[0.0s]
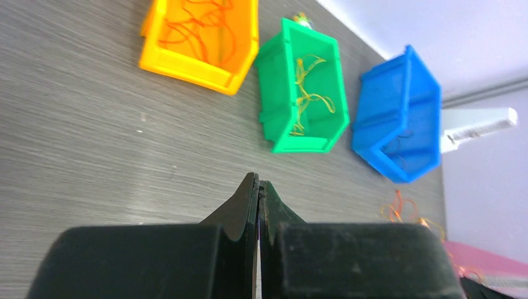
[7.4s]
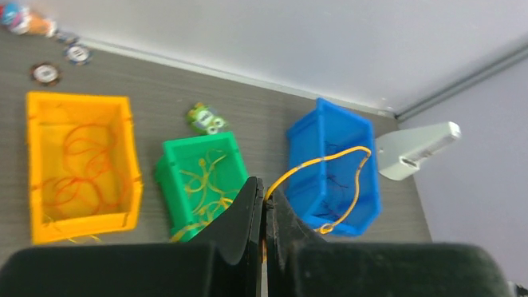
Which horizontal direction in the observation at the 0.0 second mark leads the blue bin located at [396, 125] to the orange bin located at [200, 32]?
Left.
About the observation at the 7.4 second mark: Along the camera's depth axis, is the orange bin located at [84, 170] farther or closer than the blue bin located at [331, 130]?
Closer.
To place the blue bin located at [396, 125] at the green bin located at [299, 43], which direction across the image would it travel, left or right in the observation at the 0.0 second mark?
Left.
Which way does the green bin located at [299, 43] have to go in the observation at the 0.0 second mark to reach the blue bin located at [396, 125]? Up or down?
Down.
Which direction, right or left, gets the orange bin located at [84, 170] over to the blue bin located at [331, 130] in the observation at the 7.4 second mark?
Right.
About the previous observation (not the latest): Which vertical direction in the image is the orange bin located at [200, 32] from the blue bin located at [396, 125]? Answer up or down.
Up.
